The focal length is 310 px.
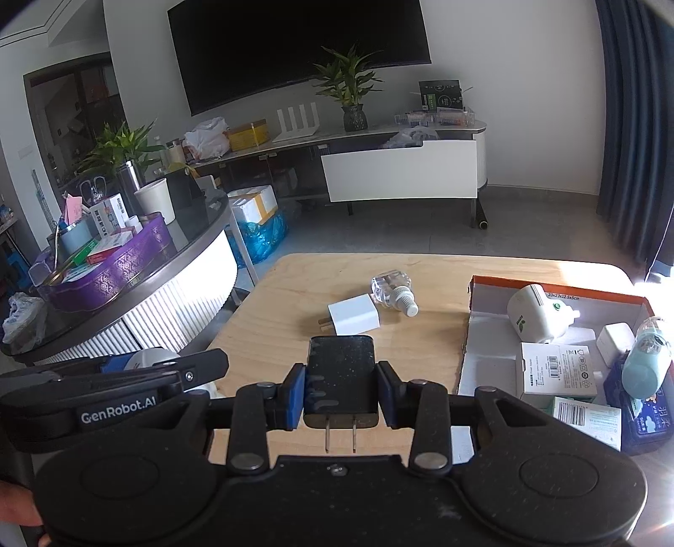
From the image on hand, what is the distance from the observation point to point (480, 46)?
38.07 inches

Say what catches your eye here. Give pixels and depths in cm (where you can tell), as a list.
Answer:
- clear bottle (392, 288)
- black adapter (340, 381): 12.4 cm

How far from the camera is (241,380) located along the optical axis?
0.33m

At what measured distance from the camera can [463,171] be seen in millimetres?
1014

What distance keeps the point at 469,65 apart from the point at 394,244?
936mm

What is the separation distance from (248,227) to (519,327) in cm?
115.8

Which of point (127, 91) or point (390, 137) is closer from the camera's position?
point (390, 137)

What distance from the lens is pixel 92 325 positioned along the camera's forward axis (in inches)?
15.69

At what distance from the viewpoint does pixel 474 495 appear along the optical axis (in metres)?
0.04

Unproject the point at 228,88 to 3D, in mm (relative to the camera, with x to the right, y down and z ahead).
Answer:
(-604, -1138, 1378)

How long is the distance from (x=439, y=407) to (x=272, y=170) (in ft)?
4.75

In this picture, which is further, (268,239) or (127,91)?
(127,91)

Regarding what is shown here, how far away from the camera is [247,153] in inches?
52.02

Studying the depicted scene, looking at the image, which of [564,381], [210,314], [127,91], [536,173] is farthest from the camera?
[127,91]

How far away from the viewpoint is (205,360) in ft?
0.54

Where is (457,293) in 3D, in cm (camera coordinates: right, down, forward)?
(14.6, -0.2, 37.1)

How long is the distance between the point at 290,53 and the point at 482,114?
3.167ft

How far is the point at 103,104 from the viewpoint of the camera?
1.70 m
